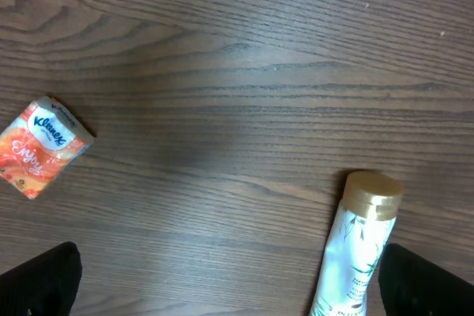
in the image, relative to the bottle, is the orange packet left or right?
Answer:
left
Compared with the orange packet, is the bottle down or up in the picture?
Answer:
down
